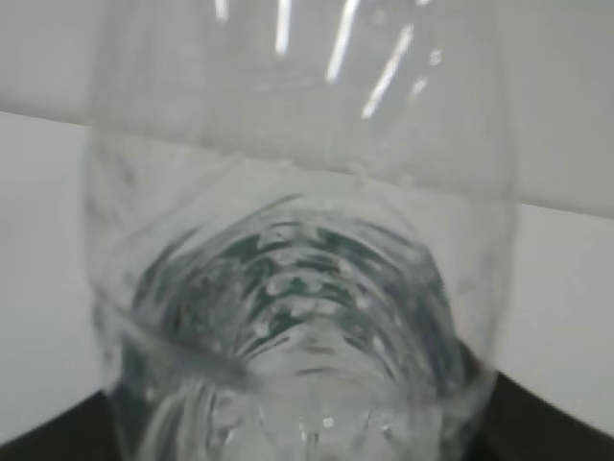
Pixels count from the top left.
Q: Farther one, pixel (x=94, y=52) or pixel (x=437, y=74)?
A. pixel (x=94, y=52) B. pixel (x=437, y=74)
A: A
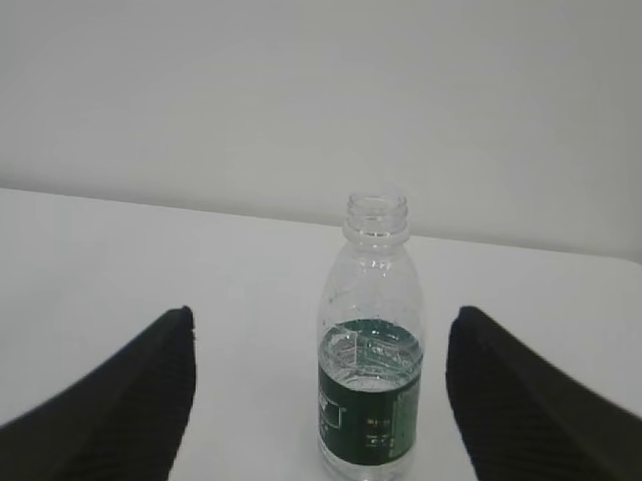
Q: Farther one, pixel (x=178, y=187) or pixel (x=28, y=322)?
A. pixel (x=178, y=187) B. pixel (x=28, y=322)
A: A
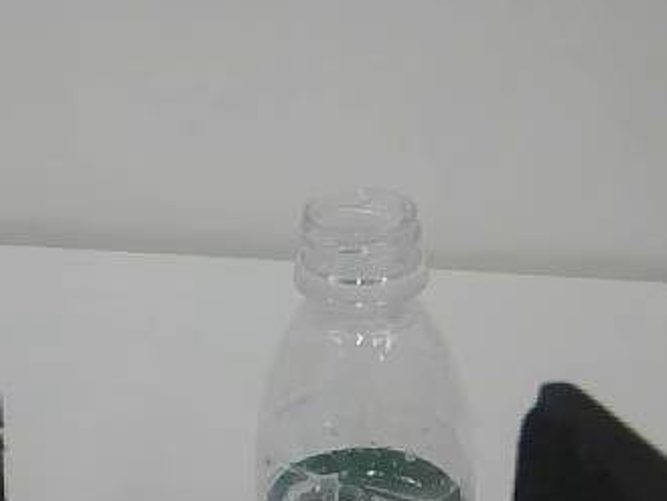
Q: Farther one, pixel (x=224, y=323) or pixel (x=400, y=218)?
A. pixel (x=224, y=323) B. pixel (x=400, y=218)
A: A
